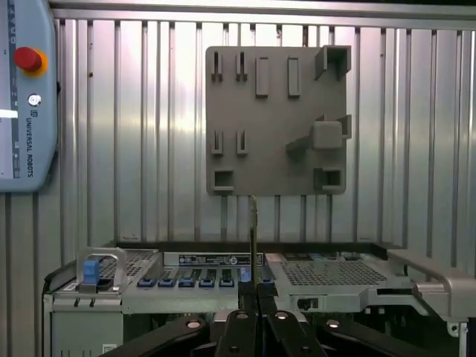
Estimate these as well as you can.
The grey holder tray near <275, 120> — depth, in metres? 0.432 metres.
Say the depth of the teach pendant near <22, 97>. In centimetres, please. 39.3 centimetres.
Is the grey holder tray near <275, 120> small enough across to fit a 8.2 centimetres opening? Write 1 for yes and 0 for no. 0
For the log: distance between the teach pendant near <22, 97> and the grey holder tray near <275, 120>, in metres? 0.348 metres.
